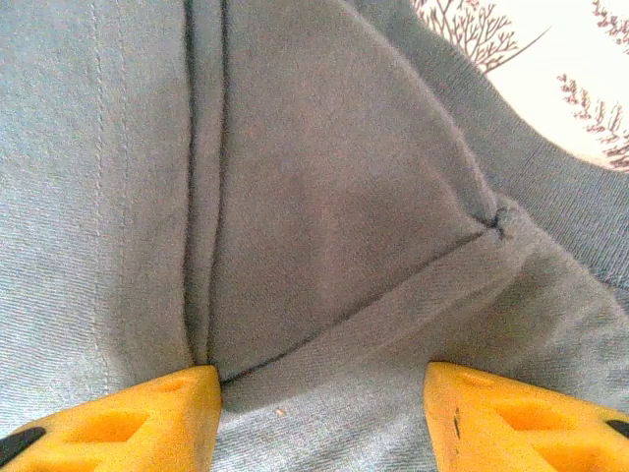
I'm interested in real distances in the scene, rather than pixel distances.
Length of the straight line joining point 126,94 and point 188,147?
Answer:
Approximately 2 cm.
Camera-to-point 126,94 range?
Answer:
Approximately 10 cm.
What distance separates point 343,168 from point 85,369?
Answer:
Approximately 8 cm.
Quick sanity check: point 85,369 more than 7 cm out from the camera?
Answer:
Yes.
